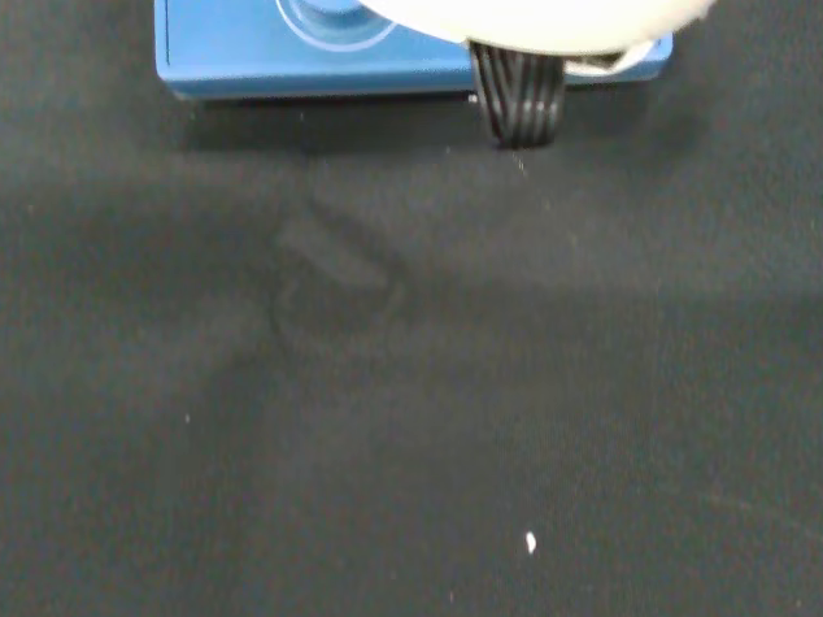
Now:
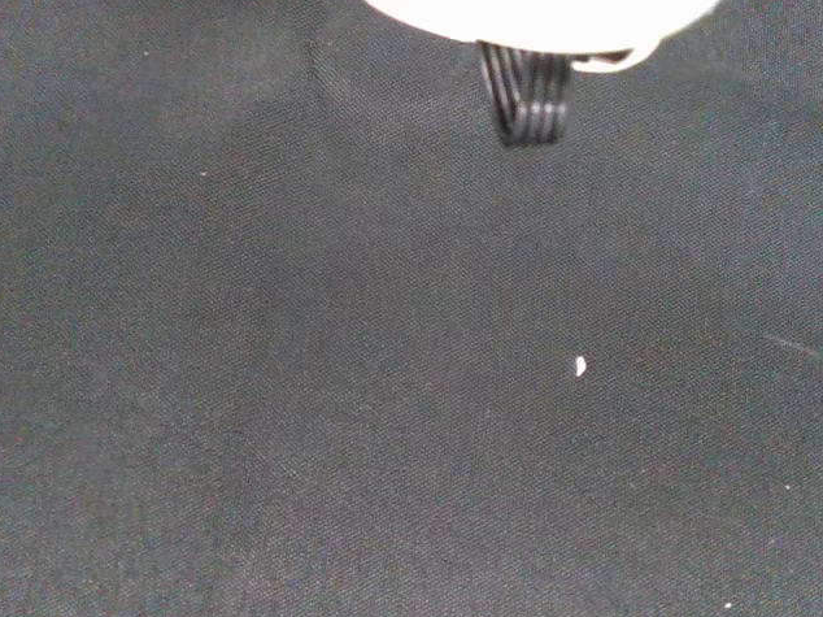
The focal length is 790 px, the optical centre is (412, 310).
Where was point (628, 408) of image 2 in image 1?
[581, 575]
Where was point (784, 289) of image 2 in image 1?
[702, 448]
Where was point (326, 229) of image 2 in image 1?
[292, 449]
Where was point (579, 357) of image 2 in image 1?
[529, 533]
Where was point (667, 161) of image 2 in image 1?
[575, 355]
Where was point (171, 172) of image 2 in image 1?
[161, 421]
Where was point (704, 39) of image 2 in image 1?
[587, 259]
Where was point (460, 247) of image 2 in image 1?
[408, 449]
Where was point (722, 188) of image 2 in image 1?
[627, 371]
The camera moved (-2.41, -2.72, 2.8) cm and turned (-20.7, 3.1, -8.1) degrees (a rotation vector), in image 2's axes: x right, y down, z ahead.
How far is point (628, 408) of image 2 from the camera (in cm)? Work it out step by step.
Match in image 1: (581, 575)
Lens distortion: small
Without the rotation = (581, 575) rotated by (20.7, -3.1, 8.1) degrees = (512, 297)
Parallax in x = 512 - 628 = -116 px
Pixels from centre = 512 - 412 = 100 px
Depth = (focal length * move right - pixels from centre * move ahead) / parallax = (790 * (-2.41) - 100 * 2.8) / (-116) = (-1903.9 - 280) / (-116) = -2183.9 / (-116) = 18.8 cm
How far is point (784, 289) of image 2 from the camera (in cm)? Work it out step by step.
Match in image 1: (702, 448)
Lens distortion: small
Without the rotation = (702, 448) rotated by (20.7, -3.1, 8.1) degrees = (651, 196)
Parallax in x = 651 - 784 = -133 px
Pixels from centre = 651 - 412 = 239 px
Depth = (focal length * move right - pixels from centre * move ahead) / parallax = (790 * (-2.41) - 239 * 2.8) / (-133) = (-1903.9 - 669.2) / (-133) = -2573.1 / (-133) = 19.3 cm
